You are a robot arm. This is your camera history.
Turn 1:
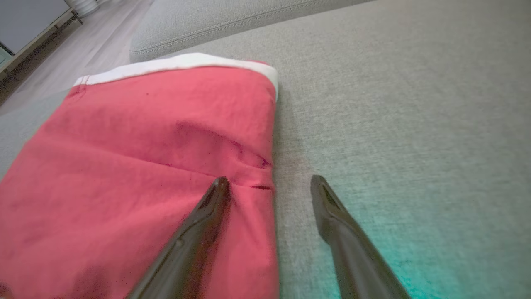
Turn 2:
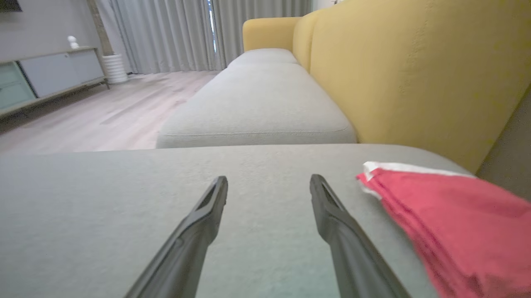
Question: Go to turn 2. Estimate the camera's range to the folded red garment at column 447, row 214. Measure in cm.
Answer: 17.3

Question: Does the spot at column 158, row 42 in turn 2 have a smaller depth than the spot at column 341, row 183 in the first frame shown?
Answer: No.

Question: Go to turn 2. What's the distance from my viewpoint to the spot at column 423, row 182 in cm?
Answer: 21.2

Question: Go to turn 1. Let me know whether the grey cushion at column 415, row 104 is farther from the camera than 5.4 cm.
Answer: Yes.

